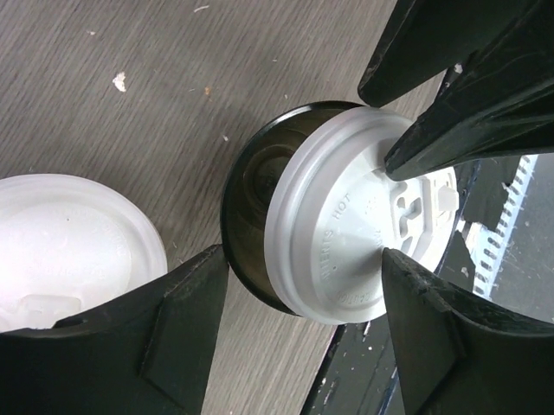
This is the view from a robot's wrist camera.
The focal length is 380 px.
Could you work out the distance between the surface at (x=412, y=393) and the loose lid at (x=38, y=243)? about 6.2 in
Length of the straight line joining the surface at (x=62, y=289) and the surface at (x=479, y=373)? about 6.7 in
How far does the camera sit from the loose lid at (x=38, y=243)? about 6.5 in
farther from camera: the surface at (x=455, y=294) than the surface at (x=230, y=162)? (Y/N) N
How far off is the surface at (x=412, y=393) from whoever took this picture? about 4.0 in
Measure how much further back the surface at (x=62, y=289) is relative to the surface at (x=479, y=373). about 4.3 in
